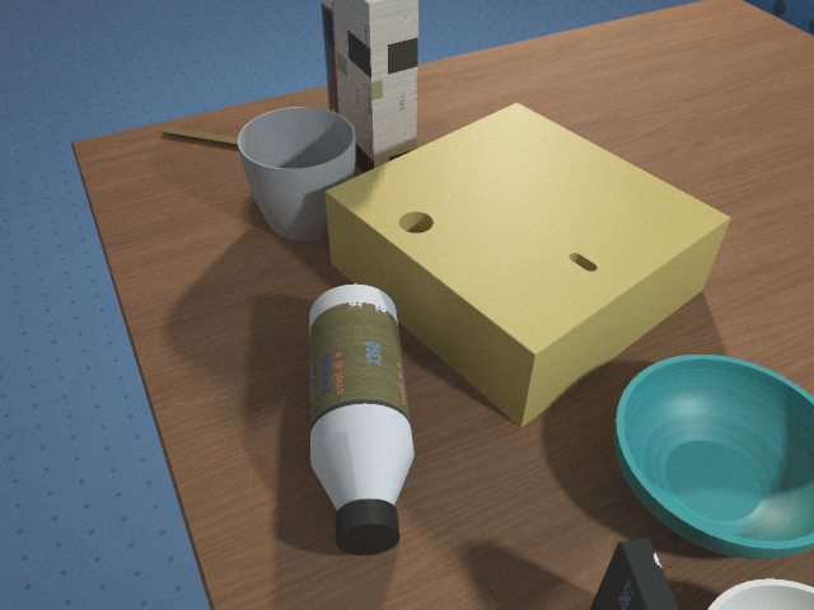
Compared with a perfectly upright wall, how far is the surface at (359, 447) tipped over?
65 degrees
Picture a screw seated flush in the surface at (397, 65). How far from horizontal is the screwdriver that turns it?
0 degrees
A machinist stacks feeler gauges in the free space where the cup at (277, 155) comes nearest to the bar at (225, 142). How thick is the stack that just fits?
7cm
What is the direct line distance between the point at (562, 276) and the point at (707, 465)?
13cm
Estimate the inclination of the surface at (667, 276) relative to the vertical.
0 degrees
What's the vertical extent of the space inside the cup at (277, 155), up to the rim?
7cm
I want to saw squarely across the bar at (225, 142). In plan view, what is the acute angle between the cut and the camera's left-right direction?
75 degrees
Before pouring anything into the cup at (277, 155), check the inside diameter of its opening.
8cm
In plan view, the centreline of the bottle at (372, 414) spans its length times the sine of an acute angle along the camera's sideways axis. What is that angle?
6 degrees
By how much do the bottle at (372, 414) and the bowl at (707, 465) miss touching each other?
10cm
